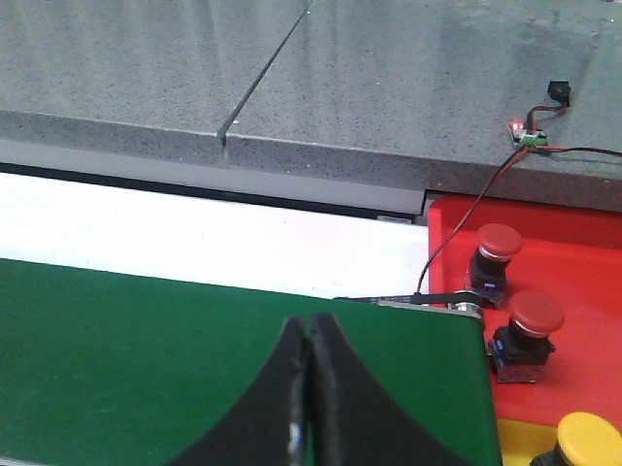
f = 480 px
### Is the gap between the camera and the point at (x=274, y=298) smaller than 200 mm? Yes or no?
No.

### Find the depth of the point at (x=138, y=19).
781 mm.

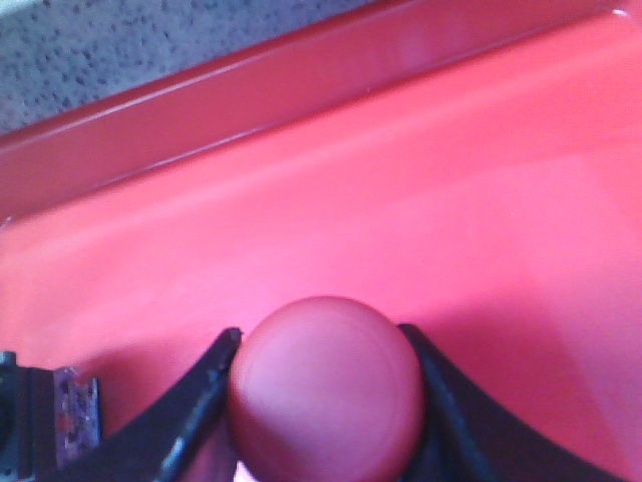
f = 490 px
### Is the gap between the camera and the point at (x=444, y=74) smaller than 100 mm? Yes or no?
No.

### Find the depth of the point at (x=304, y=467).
86 mm.

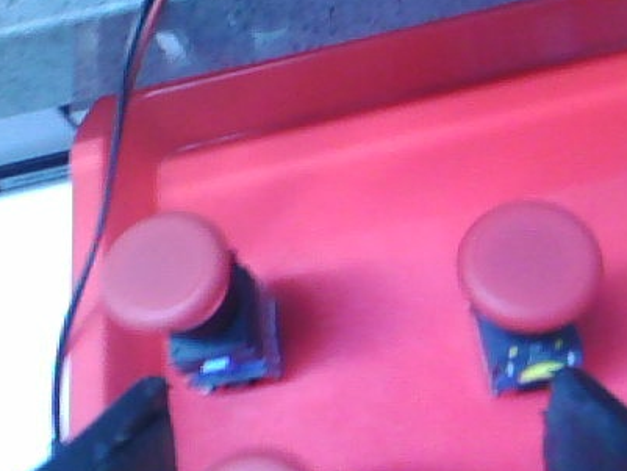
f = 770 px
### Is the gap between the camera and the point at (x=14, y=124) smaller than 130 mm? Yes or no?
No.

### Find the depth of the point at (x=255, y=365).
263 mm.

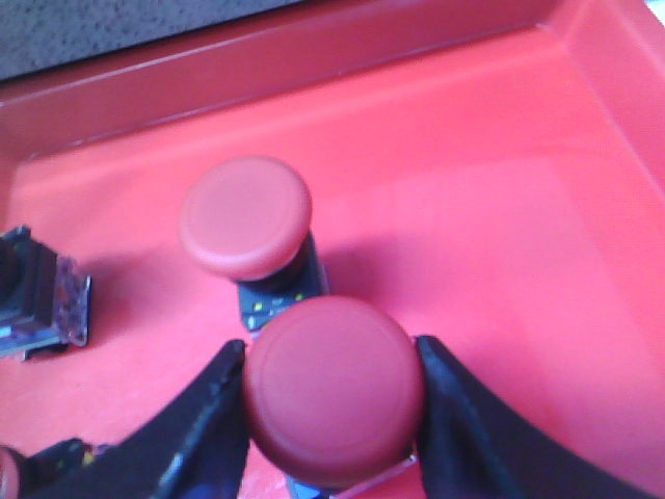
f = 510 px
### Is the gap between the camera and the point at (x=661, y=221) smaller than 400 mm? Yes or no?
Yes.

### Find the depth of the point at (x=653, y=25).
214 mm.

